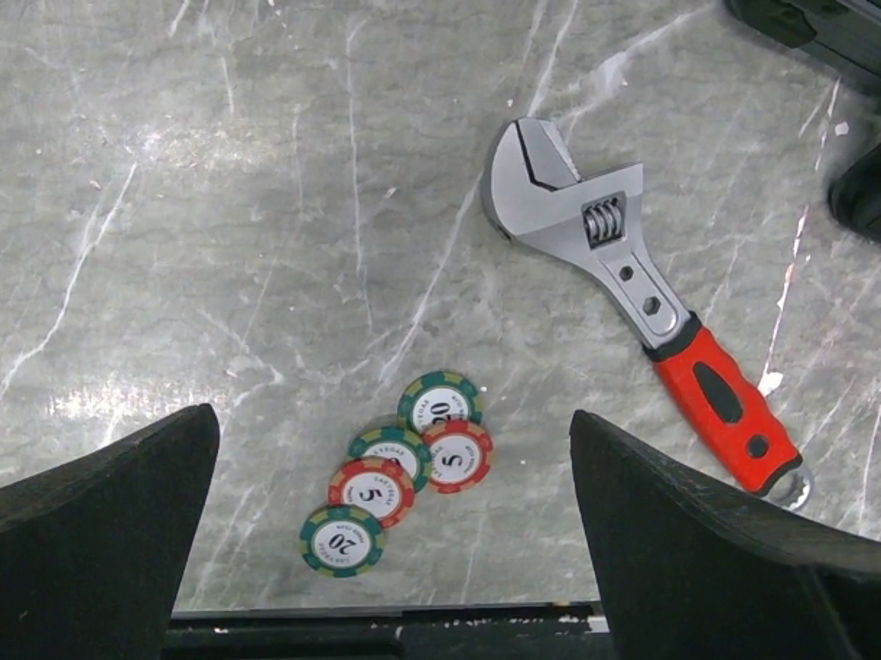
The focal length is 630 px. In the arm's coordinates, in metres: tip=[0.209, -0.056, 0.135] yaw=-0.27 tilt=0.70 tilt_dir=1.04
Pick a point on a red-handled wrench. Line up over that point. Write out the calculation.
Red-handled wrench: pixel (568, 215)
Going straight down, the gripper lands at: (340, 327)
Gap right in the image ≈ 0.094 m
Gap up in the image ≈ 0.049 m
Image right, in the arm's axes = (cos(yaw), sin(yaw)) = (cos(-0.27), sin(-0.27)) = (0.964, -0.267)
Image up, in the arm's axes = (-sin(yaw), cos(yaw)) = (0.267, 0.964)
Move = gap right · image right + gap up · image up = 0.094 · (0.964, -0.267) + 0.049 · (0.267, 0.964) = (0.104, 0.022) m
Target = tip + move = (0.209, -0.056) + (0.104, 0.022) = (0.313, -0.034) m
Distance to move = √(0.104² + 0.022²) = 0.106 m
Already lined up (within 0.02 m)? 0.106 ≥ 0.02, so no
